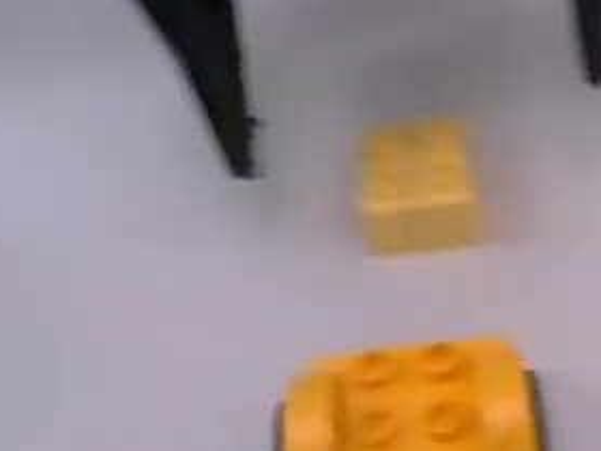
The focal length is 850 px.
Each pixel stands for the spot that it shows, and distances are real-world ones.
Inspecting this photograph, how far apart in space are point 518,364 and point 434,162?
8.0cm

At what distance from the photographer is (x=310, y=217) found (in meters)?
0.268

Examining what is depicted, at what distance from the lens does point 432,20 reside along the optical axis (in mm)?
321

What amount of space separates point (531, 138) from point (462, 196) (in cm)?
5.0

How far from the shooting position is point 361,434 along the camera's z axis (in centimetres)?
18.5

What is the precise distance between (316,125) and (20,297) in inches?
4.36

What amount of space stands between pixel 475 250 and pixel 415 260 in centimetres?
1.8

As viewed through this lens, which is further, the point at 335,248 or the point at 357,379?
the point at 335,248

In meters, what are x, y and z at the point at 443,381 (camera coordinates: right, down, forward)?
(0.033, 0.036, 0.193)

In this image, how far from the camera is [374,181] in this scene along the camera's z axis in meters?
0.245

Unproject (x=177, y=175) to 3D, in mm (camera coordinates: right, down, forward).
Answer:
(-40, -16, 294)

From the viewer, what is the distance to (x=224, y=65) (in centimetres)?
23.4

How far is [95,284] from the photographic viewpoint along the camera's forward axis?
26.8 cm

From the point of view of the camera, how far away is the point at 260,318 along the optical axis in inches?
9.66

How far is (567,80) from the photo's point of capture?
0.284 metres

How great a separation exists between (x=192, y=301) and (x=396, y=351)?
0.251 feet

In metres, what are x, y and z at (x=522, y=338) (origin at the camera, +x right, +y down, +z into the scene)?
(0.060, 0.030, 0.221)

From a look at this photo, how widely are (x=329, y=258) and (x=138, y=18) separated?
157mm

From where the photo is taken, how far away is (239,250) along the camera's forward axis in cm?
26.5

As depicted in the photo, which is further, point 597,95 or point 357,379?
point 597,95
